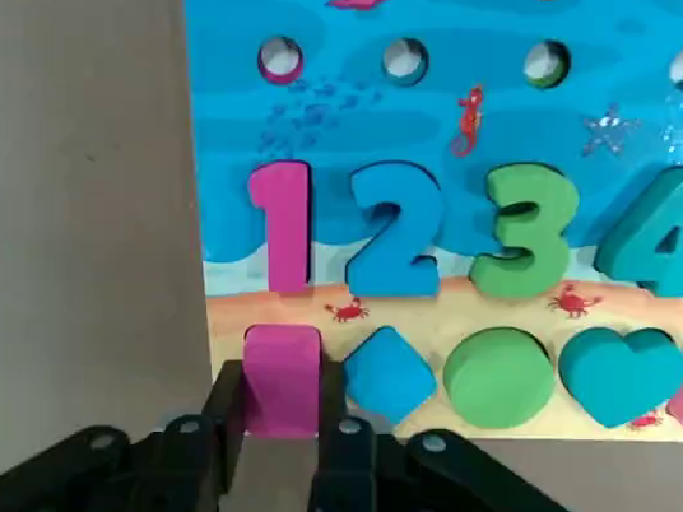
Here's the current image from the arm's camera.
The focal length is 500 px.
how wide would u say the green circle is About 3.2 centimetres.
If you measured straight from the green circle at (501,371) to the blue diamond at (391,373) with a ruler, what would you get? About 3.3 centimetres.
distance camera the teal heart About 14.7 centimetres.
